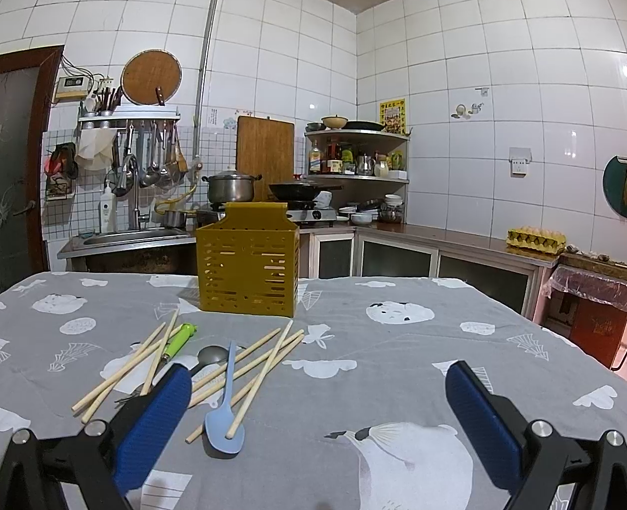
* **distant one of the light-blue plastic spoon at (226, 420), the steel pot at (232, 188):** the steel pot
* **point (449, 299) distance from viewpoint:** 54.3 cm
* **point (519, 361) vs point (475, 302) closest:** point (519, 361)
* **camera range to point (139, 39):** 128.9 cm
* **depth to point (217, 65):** 164.5 cm
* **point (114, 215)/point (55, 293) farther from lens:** point (114, 215)
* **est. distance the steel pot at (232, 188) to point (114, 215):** 69.0 cm
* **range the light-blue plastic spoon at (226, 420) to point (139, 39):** 204.8 cm
